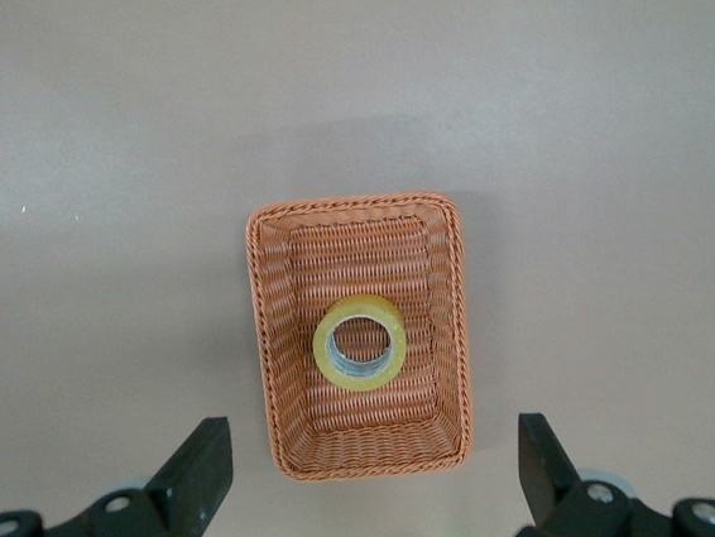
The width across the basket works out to 245 millimetres.
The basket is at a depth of 567 millimetres.
